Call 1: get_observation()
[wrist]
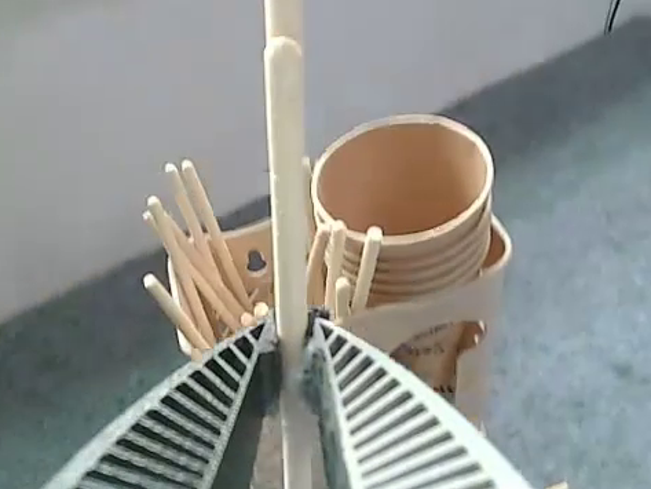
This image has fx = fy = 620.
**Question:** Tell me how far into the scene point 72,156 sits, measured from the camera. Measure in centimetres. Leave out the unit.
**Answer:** 45.2

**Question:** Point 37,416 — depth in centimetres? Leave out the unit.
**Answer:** 42.5

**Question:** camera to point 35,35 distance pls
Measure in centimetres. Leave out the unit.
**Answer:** 39.3

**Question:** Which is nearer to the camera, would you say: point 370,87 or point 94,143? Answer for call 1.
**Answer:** point 94,143

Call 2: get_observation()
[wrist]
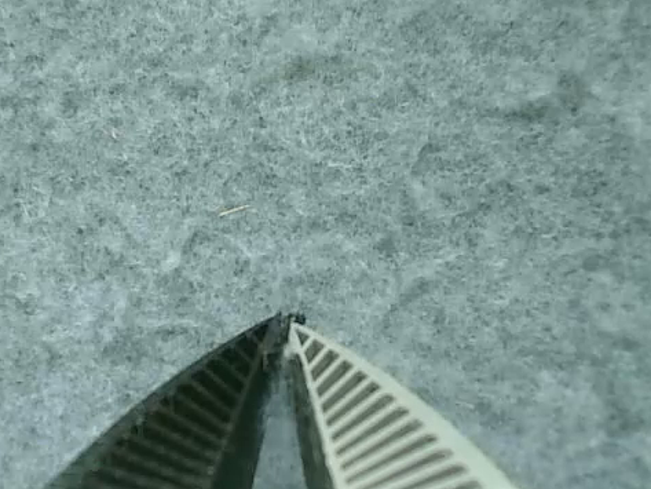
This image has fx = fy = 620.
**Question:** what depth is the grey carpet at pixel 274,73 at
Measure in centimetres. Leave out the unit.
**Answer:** 14.5

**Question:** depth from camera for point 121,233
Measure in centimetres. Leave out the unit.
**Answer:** 14.5

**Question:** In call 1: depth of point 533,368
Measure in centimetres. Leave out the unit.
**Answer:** 41.2

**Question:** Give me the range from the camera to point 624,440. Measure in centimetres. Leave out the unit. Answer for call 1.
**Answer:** 37.0

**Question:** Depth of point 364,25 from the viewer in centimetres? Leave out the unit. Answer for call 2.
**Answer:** 14.3

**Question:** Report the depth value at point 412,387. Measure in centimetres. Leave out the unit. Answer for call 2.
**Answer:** 13.4

